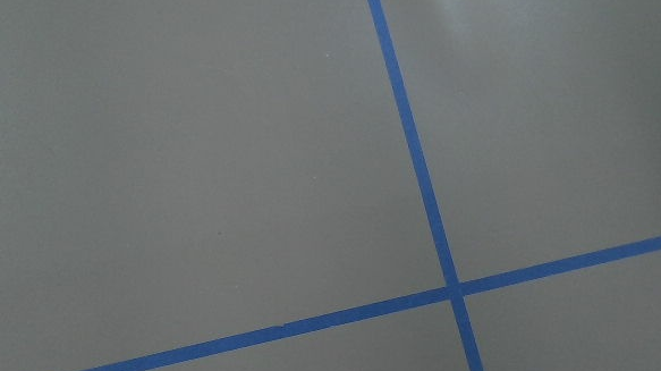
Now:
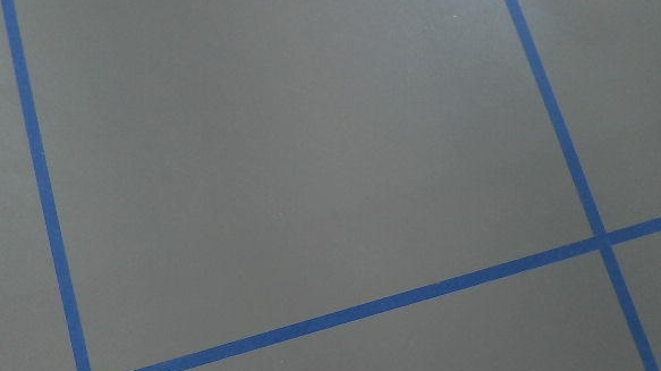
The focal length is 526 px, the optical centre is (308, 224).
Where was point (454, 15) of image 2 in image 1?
[325, 53]
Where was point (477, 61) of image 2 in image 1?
[344, 101]
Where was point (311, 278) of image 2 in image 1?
[151, 313]
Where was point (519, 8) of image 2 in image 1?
[392, 51]
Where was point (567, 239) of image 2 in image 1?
[418, 288]
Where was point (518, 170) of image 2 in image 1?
[375, 214]
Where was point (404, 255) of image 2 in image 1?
[250, 294]
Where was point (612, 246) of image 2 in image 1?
[464, 297]
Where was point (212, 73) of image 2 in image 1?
[73, 95]
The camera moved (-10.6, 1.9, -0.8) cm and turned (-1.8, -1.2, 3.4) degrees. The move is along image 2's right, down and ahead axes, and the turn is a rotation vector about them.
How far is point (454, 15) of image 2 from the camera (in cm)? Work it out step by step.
Same point in image 1: (325, 53)
Lens distortion: small
Without the rotation = (325, 53) rotated by (1.8, 1.2, -3.4) degrees = (325, 33)
Disparity in x = 325 - 454 = -129 px
Pixels from centre = 325 - 308 = 17 px
Depth = (focal length * move right - pixels from centre * move ahead) / disparity = (526 * (-10.6) - 17 * (-0.8)) / (-129) = (-5575.6 - (-13.6)) / (-129) = -5562 / (-129) = 43.1 cm
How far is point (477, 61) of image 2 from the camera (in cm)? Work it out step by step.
Same point in image 1: (344, 101)
Lens distortion: small
Without the rotation = (344, 101) rotated by (1.8, 1.2, -3.4) degrees = (347, 81)
Disparity in x = 347 - 477 = -130 px
Pixels from centre = 347 - 308 = 39 px
Depth = (focal length * move right - pixels from centre * move ahead) / disparity = (526 * (-10.6) - 39 * (-0.8)) / (-130) = (-5575.6 - (-31.2)) / (-130) = -5544.4 / (-130) = 42.6 cm
